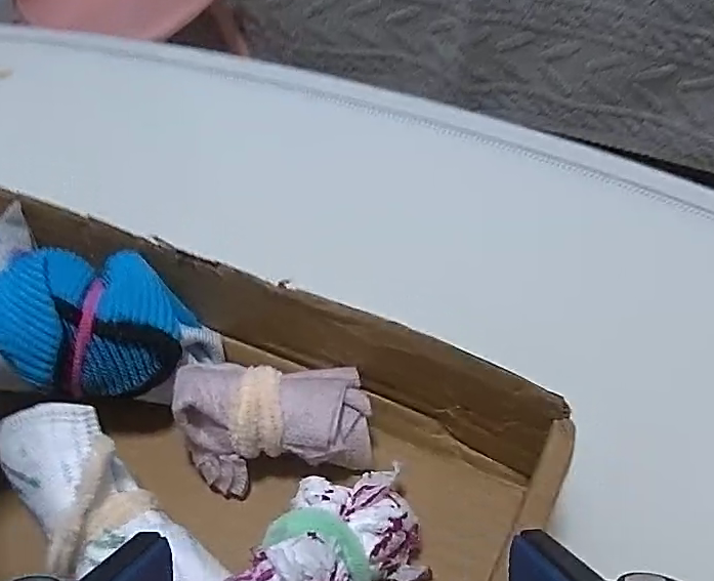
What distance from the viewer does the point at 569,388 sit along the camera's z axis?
249 millimetres

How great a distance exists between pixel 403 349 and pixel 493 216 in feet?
0.353

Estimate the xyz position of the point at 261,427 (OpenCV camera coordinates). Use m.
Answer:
(-0.028, 0.041, 0.221)

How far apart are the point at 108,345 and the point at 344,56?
2.840 ft

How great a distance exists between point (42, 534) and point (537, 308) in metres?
0.188

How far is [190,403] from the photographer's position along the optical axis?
0.744ft

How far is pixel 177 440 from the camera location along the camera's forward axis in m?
0.237

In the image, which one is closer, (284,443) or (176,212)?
(284,443)

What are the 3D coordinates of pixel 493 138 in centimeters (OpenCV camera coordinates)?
(6.3, -7.1, 34.3)

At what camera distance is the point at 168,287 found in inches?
9.80

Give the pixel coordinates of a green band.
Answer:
(353, 554)

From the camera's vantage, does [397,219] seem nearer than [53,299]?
No

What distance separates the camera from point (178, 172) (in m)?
0.334

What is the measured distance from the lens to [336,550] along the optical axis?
188 millimetres

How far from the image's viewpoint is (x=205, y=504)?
221mm

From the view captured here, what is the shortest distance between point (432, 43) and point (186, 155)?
68.7cm

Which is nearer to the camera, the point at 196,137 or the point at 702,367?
the point at 702,367

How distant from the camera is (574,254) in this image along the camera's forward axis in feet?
0.956
